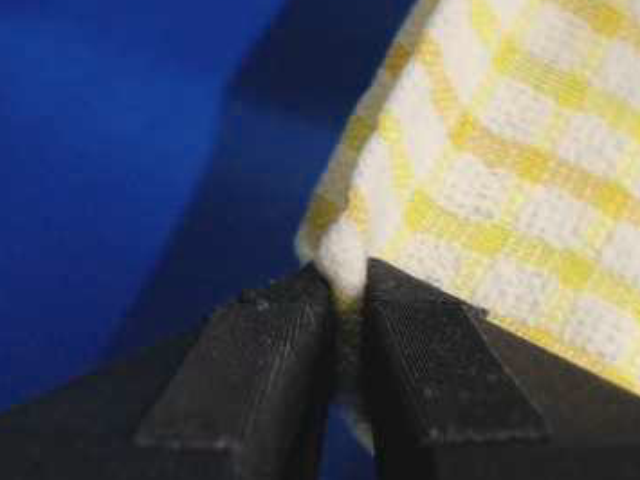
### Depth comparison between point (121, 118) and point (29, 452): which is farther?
Point (121, 118)

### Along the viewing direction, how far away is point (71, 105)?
Approximately 19.2 centimeters

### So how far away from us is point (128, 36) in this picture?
Approximately 19.7 centimeters

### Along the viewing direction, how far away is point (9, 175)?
Approximately 18.7 centimeters

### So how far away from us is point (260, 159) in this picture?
Approximately 19.3 centimeters

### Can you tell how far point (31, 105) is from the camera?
Approximately 19.2 centimeters

